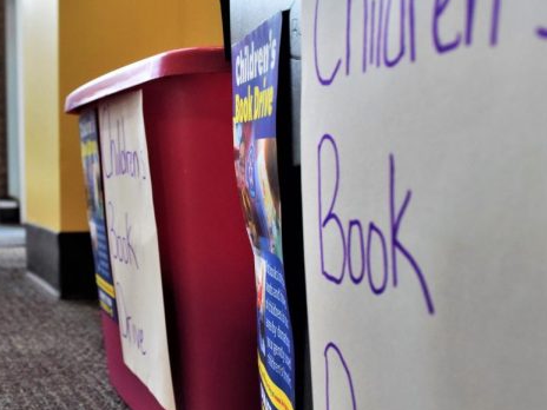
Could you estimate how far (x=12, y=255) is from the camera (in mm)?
3450

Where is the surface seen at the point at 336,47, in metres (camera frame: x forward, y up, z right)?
(0.45, 0.08, 0.03)

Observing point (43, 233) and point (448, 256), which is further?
point (43, 233)

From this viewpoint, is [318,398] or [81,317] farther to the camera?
[81,317]

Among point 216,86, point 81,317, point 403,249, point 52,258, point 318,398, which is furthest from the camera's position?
point 52,258

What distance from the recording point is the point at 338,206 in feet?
1.49

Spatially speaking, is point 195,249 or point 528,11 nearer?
point 528,11

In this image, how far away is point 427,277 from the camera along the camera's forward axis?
37 centimetres

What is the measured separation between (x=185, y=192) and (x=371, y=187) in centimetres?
58

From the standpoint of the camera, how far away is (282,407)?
2.03 feet

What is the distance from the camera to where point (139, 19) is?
2467 mm

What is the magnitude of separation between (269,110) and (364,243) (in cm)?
18

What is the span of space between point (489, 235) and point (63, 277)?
2.17 m

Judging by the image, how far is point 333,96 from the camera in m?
0.46

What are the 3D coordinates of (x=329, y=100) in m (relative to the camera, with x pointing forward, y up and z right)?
(0.46, 0.05, 0.03)

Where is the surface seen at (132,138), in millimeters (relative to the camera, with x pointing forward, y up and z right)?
(1069, 78, -165)

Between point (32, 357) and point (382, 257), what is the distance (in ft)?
4.50

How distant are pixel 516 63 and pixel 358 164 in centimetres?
12

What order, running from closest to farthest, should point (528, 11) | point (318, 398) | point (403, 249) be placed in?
point (528, 11), point (403, 249), point (318, 398)

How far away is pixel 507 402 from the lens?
0.34 metres

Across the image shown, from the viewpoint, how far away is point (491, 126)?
0.33 metres

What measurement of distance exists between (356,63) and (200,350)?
0.63 metres

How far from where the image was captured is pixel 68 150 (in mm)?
2448
